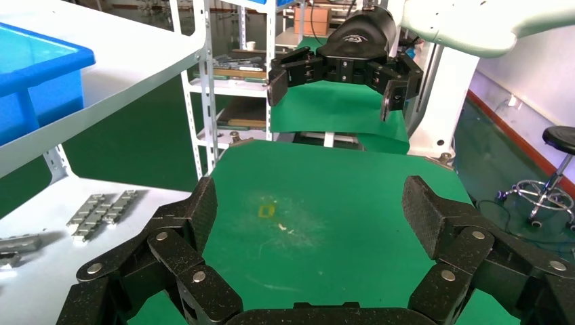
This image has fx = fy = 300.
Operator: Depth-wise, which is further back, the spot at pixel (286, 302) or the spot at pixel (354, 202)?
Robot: the spot at pixel (354, 202)
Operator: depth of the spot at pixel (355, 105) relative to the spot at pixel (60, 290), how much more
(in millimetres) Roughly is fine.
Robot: ~895 millimeters
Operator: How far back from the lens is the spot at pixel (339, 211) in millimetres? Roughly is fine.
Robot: ~617 millimeters
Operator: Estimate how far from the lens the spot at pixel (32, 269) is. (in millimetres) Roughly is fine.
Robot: ~568 millimeters
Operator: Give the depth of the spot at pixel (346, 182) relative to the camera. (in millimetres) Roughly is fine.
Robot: ~703 millimeters
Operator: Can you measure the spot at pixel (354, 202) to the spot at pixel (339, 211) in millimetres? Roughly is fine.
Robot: ~49 millimeters
